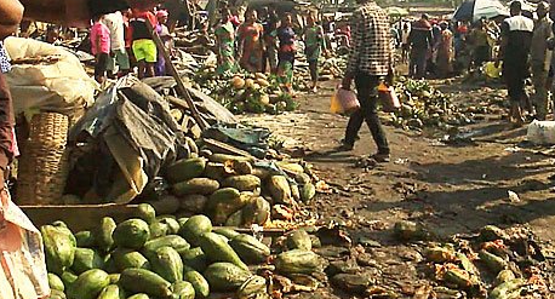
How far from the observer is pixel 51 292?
4.07 metres

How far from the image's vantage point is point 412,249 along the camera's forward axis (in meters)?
5.39

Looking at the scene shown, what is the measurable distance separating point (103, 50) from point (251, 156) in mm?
6308

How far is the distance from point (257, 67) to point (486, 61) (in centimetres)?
724

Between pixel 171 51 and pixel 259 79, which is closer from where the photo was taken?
pixel 259 79

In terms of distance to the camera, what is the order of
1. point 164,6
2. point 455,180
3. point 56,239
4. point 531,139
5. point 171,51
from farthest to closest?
point 164,6, point 171,51, point 531,139, point 455,180, point 56,239

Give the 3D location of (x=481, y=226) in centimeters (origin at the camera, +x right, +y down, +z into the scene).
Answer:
(181, 69, 602)

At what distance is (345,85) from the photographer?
327 inches

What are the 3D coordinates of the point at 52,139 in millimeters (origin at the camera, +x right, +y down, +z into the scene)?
(-1825, -79, 5737)

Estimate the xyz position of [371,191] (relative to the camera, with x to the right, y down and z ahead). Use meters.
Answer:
(0.97, 0.44, 7.07)

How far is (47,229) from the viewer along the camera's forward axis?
14.9ft

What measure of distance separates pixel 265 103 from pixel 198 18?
66.5 feet

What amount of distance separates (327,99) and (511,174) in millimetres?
6877

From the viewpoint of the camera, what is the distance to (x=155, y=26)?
13446 mm

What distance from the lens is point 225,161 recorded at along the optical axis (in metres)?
6.16

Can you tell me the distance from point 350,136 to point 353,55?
118 cm

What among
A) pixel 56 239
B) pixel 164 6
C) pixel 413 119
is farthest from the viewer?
pixel 164 6

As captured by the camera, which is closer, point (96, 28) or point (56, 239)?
point (56, 239)

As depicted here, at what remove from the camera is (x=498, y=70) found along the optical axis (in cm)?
1546

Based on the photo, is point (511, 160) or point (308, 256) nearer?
point (308, 256)

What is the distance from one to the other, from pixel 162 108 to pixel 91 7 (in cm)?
159

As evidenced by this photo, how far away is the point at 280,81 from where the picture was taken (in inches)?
573

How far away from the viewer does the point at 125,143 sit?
570 cm
